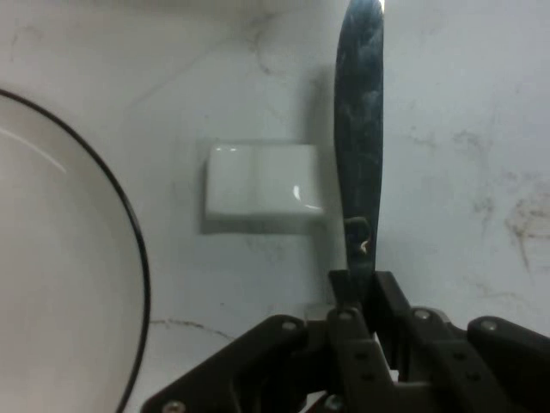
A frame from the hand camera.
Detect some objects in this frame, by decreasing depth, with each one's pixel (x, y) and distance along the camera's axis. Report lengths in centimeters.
white plate: [75, 289]; 20.9 cm
white ceramic block: [269, 183]; 20.8 cm

